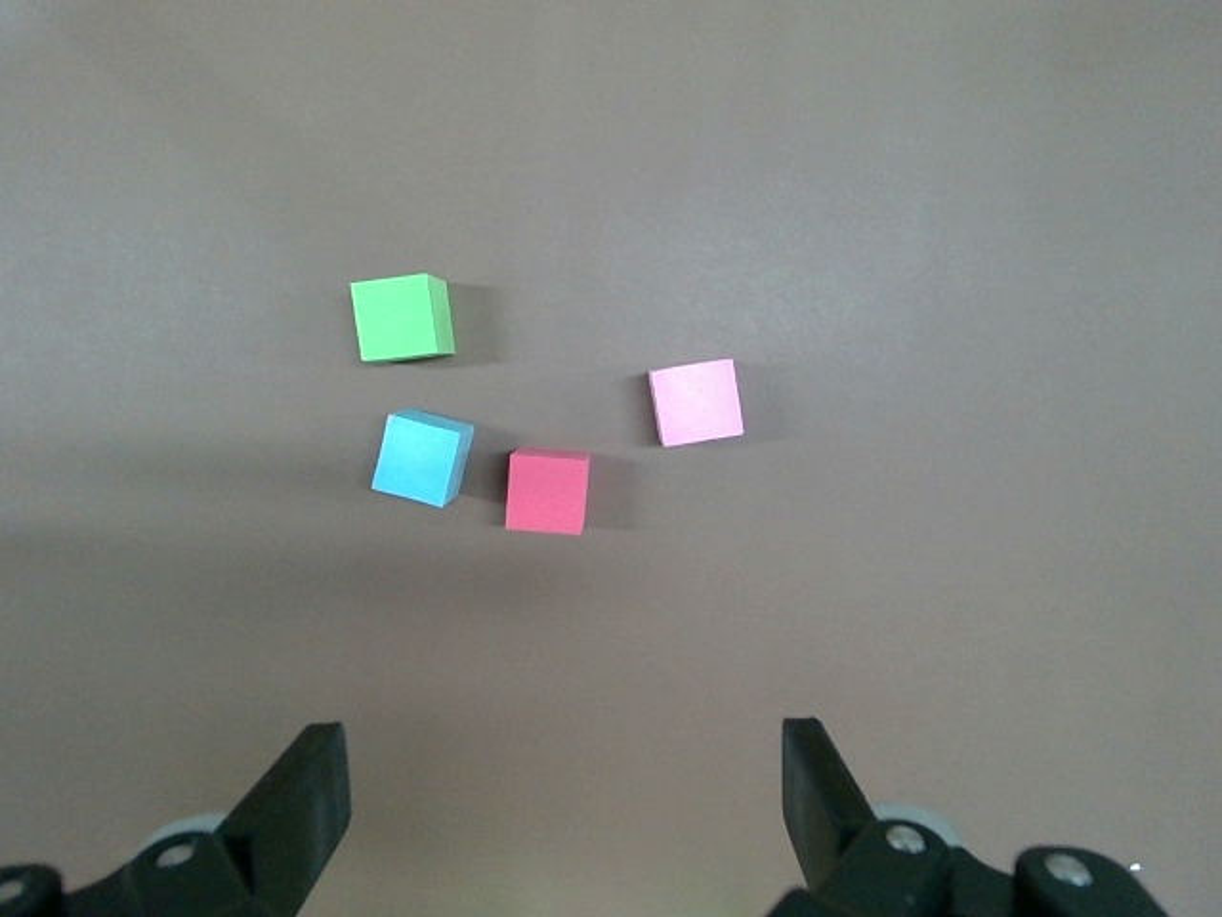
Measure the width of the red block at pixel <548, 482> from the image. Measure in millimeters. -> 61 millimeters
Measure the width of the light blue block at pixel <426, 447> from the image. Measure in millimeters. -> 64 millimeters
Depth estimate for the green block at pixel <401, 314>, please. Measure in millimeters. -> 557 millimeters
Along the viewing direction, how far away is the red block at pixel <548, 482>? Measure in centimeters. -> 57.5 centimeters
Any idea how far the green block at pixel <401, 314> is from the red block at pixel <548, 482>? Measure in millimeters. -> 169 millimeters
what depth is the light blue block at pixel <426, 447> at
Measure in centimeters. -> 57.3 centimeters
